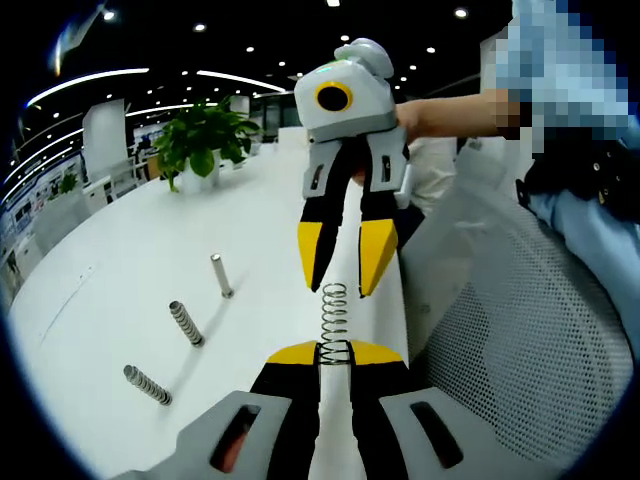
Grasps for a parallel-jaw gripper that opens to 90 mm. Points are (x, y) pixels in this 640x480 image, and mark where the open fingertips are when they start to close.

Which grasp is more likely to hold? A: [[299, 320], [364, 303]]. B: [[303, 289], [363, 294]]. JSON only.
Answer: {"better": "A", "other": "slips"}

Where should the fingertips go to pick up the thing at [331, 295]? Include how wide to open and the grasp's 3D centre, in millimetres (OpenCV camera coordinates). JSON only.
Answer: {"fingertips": [[312, 312], [355, 313]], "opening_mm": 49, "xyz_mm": [6, 78, 228]}

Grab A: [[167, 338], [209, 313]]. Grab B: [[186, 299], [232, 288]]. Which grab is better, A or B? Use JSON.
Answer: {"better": "A", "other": "misses"}

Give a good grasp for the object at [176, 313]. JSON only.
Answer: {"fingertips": [[164, 335], [210, 313]]}

